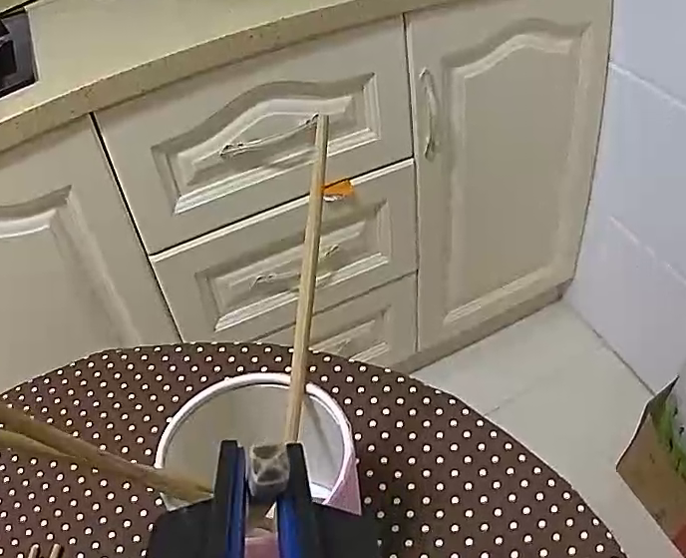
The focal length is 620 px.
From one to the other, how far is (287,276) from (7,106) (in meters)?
0.463

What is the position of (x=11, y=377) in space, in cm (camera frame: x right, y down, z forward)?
(-46.4, 13.8, 77.1)

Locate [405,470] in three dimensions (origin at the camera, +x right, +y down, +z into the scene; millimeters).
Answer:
(37, 107, 337)

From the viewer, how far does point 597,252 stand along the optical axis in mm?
1183

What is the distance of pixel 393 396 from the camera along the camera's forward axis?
14.78 inches

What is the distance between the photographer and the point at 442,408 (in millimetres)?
366

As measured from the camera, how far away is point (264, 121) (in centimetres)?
73.0

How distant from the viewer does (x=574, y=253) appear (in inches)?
48.65

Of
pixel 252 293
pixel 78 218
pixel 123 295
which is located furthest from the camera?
pixel 252 293

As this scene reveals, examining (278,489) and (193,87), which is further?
(193,87)

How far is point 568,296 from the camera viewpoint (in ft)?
4.350

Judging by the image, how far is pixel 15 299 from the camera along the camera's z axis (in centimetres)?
70.5

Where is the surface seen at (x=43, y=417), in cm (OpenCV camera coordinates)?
(-20.6, 9.6, 38.3)

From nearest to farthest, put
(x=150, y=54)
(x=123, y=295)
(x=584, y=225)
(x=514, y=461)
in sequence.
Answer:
(x=514, y=461) → (x=150, y=54) → (x=123, y=295) → (x=584, y=225)

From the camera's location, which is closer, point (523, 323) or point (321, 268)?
point (321, 268)

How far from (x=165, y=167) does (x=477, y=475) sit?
52.9cm

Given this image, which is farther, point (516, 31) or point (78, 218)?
point (516, 31)

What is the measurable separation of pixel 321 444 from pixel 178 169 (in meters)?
0.527

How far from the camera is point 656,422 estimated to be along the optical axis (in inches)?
35.09

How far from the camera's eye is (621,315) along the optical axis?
3.870ft

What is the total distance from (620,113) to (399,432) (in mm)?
850

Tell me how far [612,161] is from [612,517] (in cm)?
63.2

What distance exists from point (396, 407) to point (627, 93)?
0.822 meters
